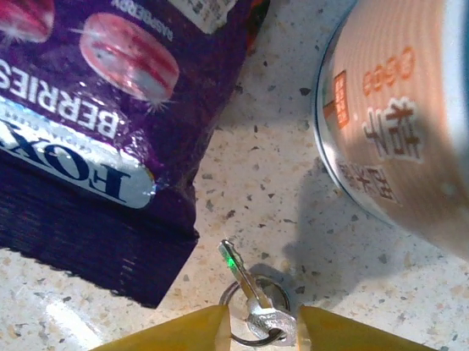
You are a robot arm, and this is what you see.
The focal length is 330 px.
From the camera's view, which side of the printed can near (393, 127) should you push, right or left, to slide it toward the key near (270, 322)?
a) left
b) right
b
Is the printed can near (393, 127)'s pixel column index in the image higher than the key near (270, 322)'s?
a) no
b) yes
b
Towing the printed can near (393, 127) and the key near (270, 322) away from the lens together, is the key near (270, 322) the trailing one?
a) no
b) yes
a
